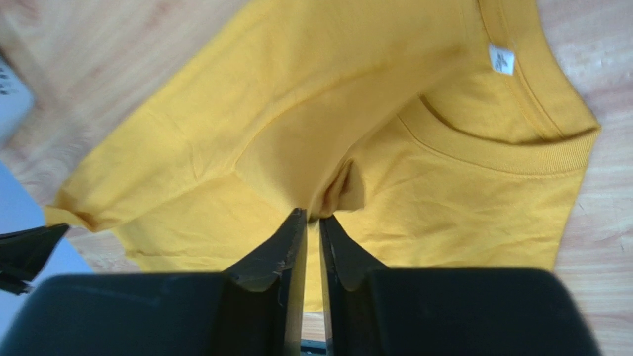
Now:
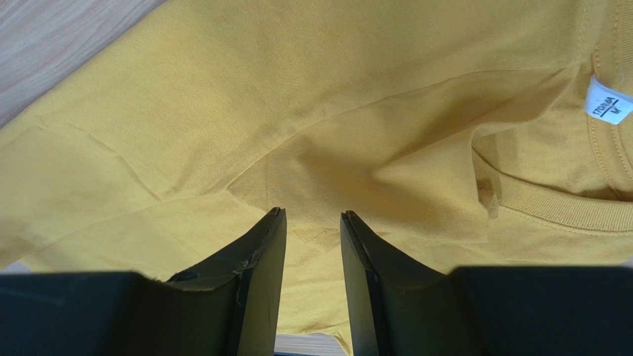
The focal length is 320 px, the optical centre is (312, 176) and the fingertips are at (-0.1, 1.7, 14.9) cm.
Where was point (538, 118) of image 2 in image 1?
[464, 79]
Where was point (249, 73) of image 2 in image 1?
[256, 69]
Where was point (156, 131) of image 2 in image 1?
[206, 118]
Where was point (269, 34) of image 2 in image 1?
[273, 39]
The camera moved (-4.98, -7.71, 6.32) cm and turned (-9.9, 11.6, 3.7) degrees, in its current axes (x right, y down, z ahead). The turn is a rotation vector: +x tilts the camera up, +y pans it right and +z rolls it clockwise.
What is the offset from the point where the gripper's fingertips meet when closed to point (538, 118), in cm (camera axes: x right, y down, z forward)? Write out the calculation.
In image 1: (464, 79)
Lens distortion: small
Corrected for the turn = (464, 79) rotated by (9.9, -11.6, -3.7) degrees = (390, 16)
Shift in x = 390 - 538 = -148 px
Pixels from centre = 390 - 312 = 78 px
Depth = (focal length * move right - pixels from centre * move ahead) / shift = (320 * (-4.98) - 78 * 6.32) / (-148) = (-1593.6 - 492.96) / (-148) = -2086.56 / (-148) = 14.1 cm
Right of the camera = (x - centre x) * depth / focal length = (538 - 312) * 14.1 / 320 = 10.0 cm
Down from the camera = (y - centre y) * depth / focal length = (118 - 176) * 14.1 / 320 = -2.6 cm
Offset = (right, down, depth) - fingertips = (10.0, -2.6, 14.1) - (-0.1, 1.7, 14.9) = (10.1, -4.3, -0.8) cm
Between the fingers? no
